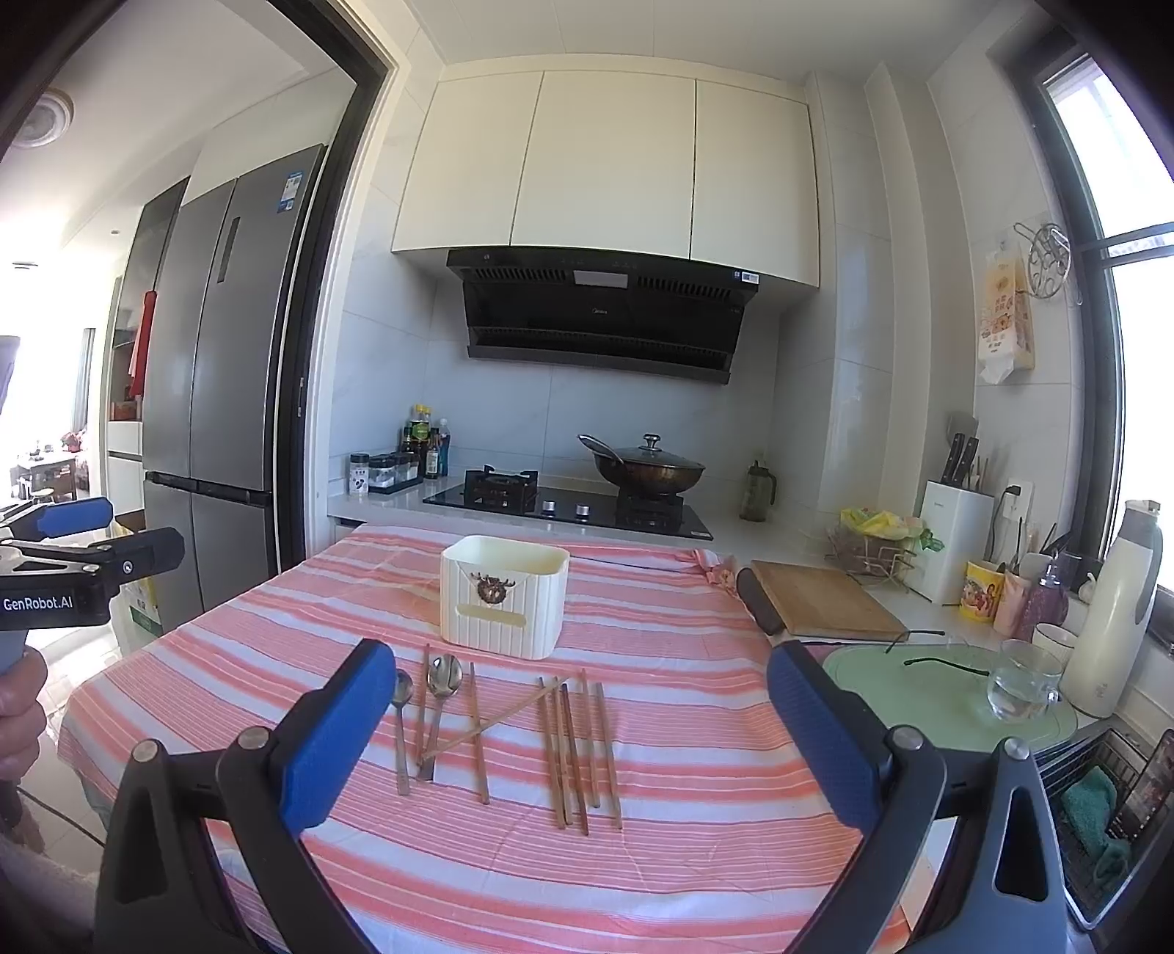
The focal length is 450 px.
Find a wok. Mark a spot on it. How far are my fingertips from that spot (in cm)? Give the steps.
Where the fingertips would meet: at (582, 631), depth ≈ 12.9 cm
Wok: at (650, 472), depth ≈ 116.5 cm
Forward = object depth - fingertip depth = 116.5 - 12.9 = 103.6 cm
Right of the fingertips ≈ 18.5 cm
Down from the fingertips ≈ -12.8 cm
Straight-line distance = √(forward² + right² + down²) = √(103.6² + 18.5² + (-12.8)²) = 106.0 cm
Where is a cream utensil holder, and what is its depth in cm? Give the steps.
Location: (503, 591)
Opposite edges: (441, 588), (563, 605)
Apparent size = √((563 - 441)² + (605 - 588)²) = 123 px
Actual size ≈ 16.6 cm
Depth = focal length × actual size / apparent size = 450 × 16.6 / 123 = 60.7 cm
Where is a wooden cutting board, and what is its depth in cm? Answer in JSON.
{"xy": [817, 601], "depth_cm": 67.0}
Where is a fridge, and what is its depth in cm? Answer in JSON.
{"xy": [218, 332], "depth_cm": 97.1}
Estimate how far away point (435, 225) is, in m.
1.110
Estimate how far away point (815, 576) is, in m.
0.799
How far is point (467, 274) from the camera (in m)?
1.217
